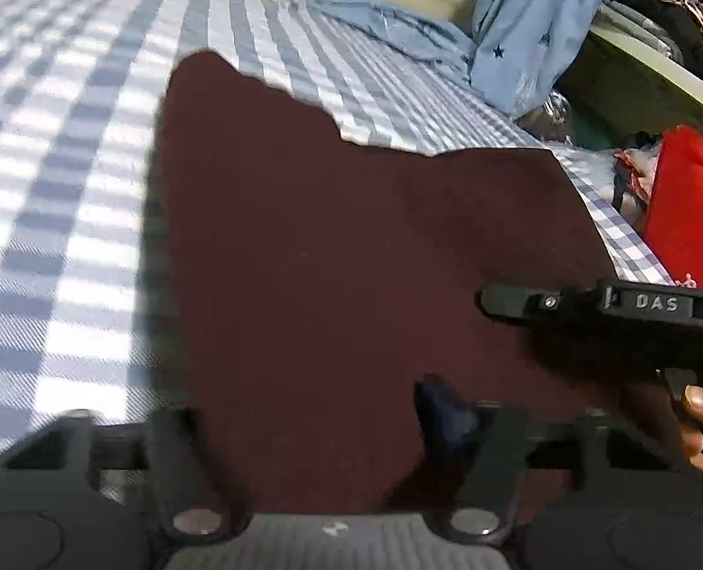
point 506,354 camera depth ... 20.8 centimetres.
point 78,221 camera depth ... 18.5 centimetres.
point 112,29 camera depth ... 35.4 centimetres.
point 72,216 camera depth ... 18.5 centimetres.
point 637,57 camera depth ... 92.0 centimetres.
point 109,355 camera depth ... 15.2 centimetres.
